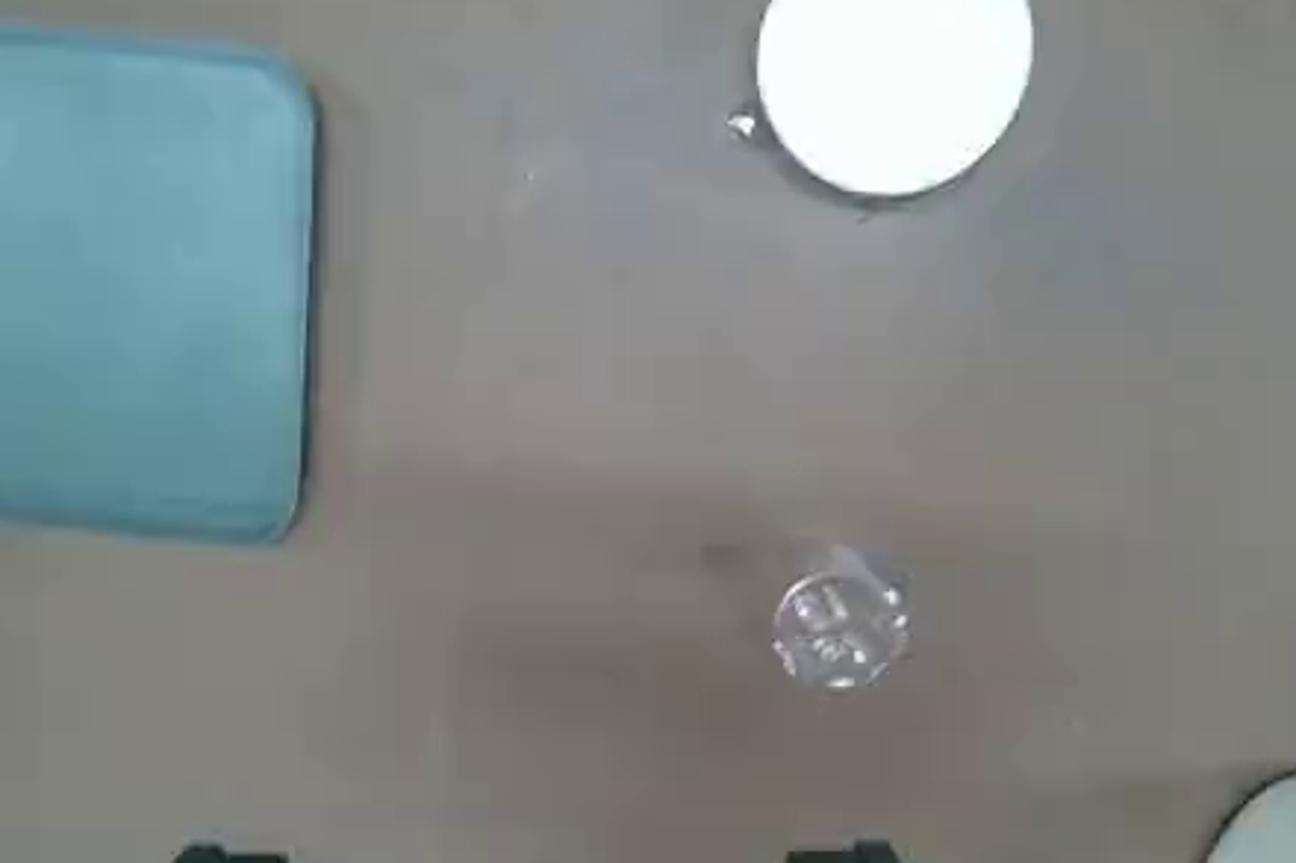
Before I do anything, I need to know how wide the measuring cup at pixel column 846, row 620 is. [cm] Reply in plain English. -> Side to side, the width of the measuring cup at pixel column 846, row 620 is about 6.9 cm.
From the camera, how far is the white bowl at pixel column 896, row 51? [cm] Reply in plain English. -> The depth of the white bowl at pixel column 896, row 51 is 53.4 cm.
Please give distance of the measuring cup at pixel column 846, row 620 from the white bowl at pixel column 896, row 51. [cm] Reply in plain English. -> The Euclidean distance from the measuring cup at pixel column 846, row 620 to the white bowl at pixel column 896, row 51 measures 28.4 cm.
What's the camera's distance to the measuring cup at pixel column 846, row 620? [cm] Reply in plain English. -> The range from the camera to the measuring cup at pixel column 846, row 620 is 60.5 cm.
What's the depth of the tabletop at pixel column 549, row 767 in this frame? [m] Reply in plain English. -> Relative to the camera, the tabletop at pixel column 549, row 767 sits at a depth of 0.630 m.
